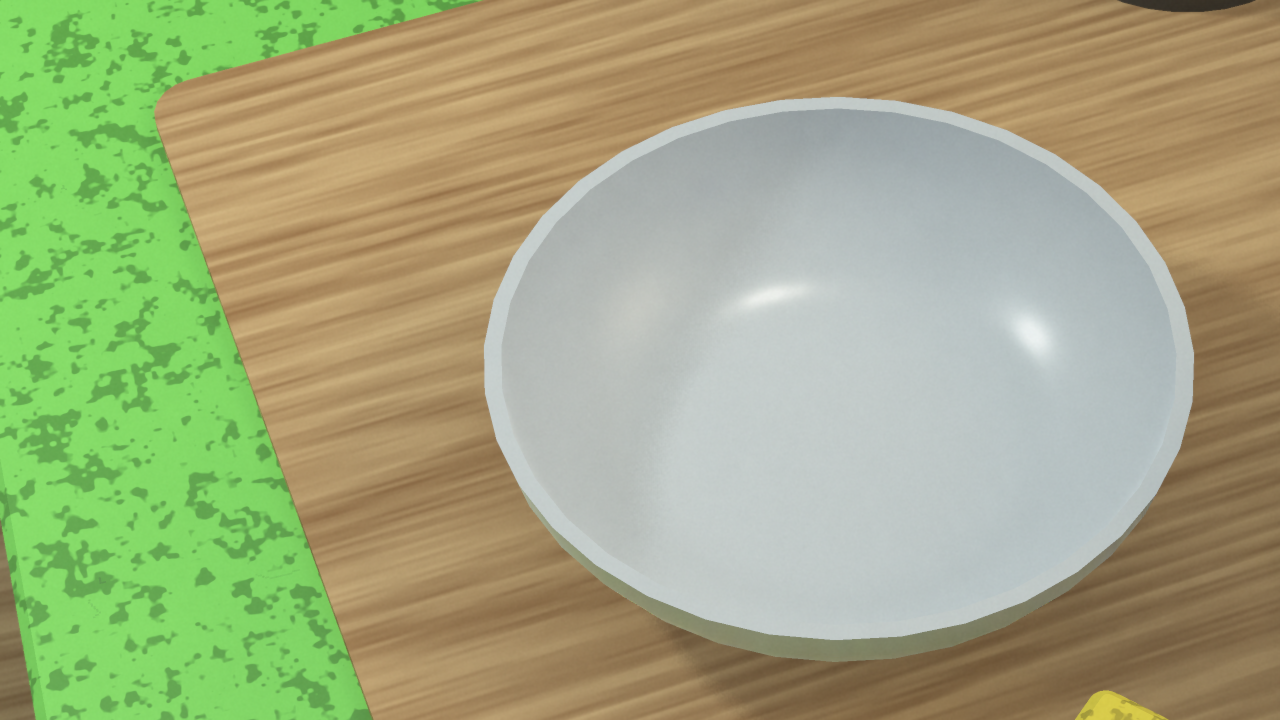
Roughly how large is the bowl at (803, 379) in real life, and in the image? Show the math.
Physical span ≈ 12.0 cm
Edge pixels: (485, 379), (1192, 379)
Apparent span = 1192 − 485 = 707 px
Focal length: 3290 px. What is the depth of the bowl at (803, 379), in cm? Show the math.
Distance from the camera = focal length × physical span / apparent span = 3290 × 12.0 / 707 = 55.8 cm
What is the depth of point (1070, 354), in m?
0.59
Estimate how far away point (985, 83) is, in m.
0.65
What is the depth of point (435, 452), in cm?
59.5
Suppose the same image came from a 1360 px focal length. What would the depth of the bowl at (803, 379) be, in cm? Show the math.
Distance from the camera = focal length × physical span / apparent span = 1360 × 12.0 / 707 = 23.1 cm
